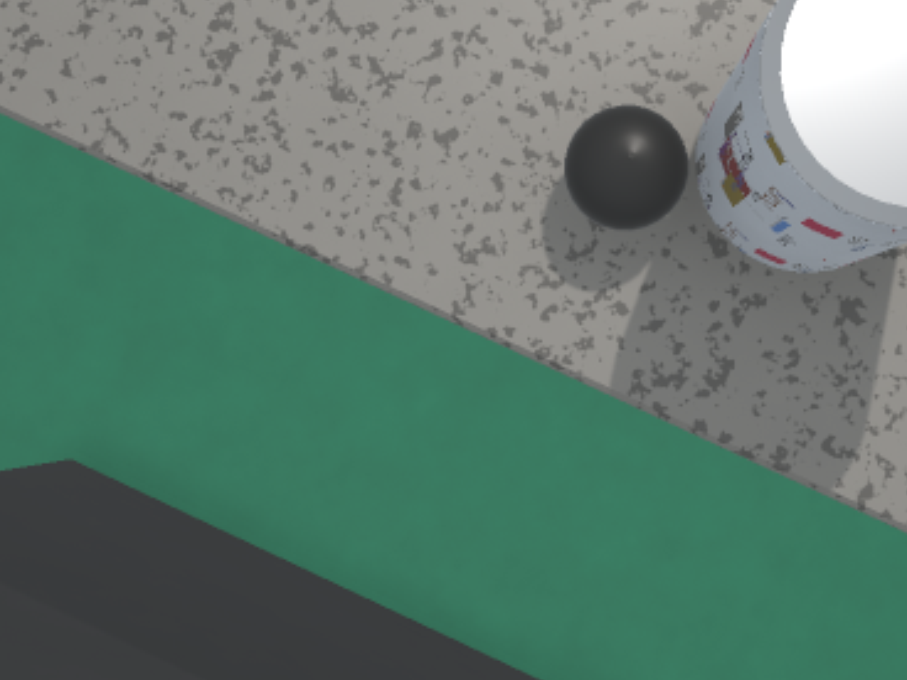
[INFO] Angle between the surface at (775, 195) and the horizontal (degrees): 90
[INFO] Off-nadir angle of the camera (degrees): 5
